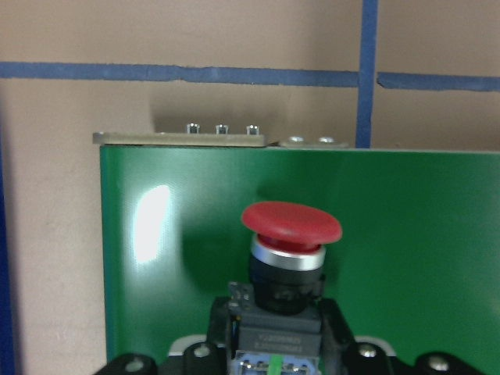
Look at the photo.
Query: Which way is the red-capped button at (278, 222) from the fingertips, left or right, and how far? Report lengths in centimeters.
Result: Left by 0.2 cm.
Query: In the tool frame, what's the up-or-down component of the offset to the red-capped button at (278, 222) from the tool axis? Report lengths in centimeters.
Result: Up by 4.7 cm.
